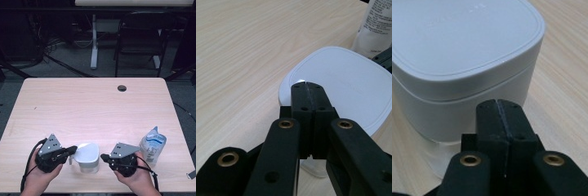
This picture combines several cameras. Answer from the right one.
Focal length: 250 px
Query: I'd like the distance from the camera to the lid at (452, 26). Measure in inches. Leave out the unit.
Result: 4.4
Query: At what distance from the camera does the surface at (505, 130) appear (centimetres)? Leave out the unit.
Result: 8.3
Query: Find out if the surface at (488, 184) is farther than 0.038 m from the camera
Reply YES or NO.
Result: YES
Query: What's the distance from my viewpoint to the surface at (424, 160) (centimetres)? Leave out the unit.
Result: 19.1
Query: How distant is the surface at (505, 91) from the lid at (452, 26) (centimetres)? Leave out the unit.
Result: 3.9
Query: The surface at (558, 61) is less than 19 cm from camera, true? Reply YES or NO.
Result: NO
